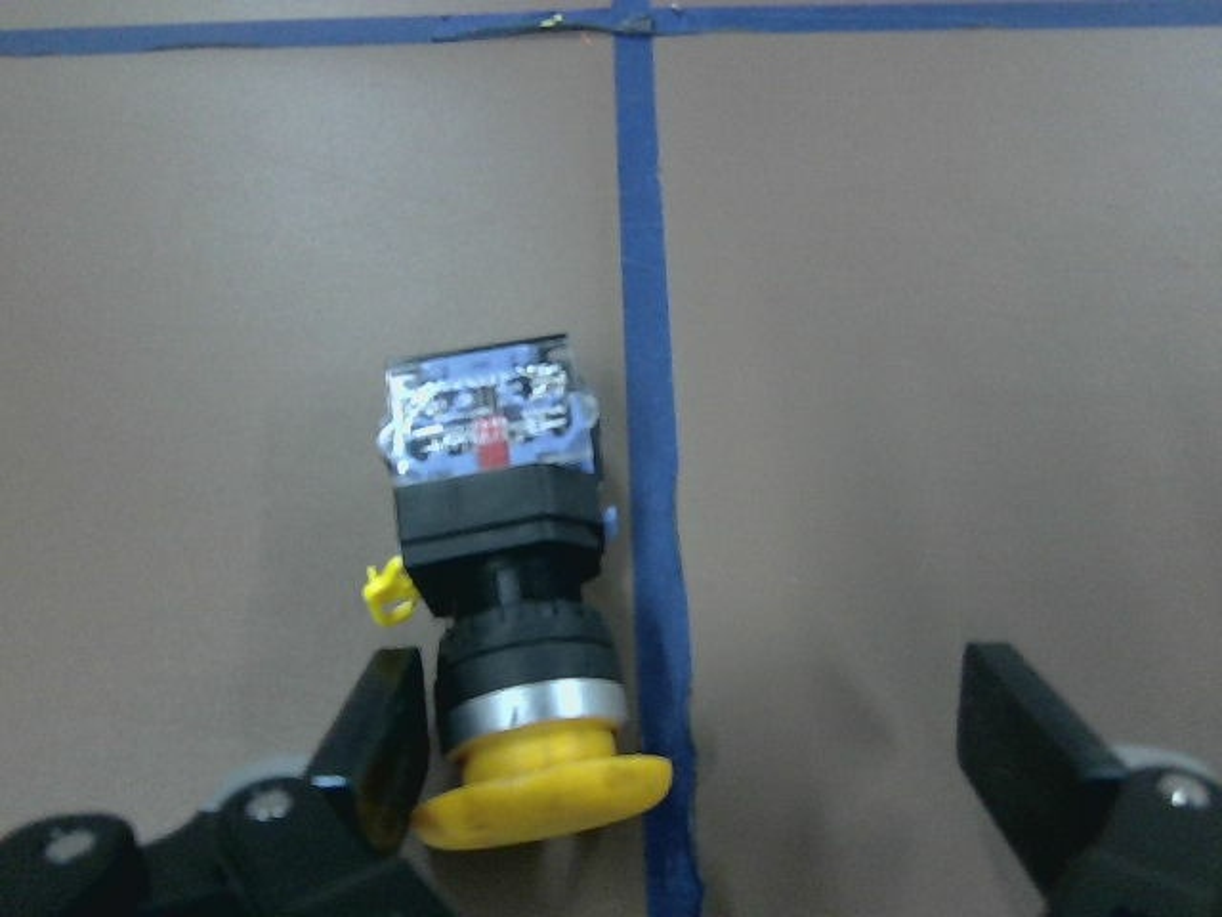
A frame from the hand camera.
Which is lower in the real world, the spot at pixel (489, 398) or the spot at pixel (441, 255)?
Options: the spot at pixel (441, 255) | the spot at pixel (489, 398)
the spot at pixel (441, 255)
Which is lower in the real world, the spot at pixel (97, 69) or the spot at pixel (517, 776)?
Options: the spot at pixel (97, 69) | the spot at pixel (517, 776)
the spot at pixel (97, 69)
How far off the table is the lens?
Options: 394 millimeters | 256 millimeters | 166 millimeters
166 millimeters
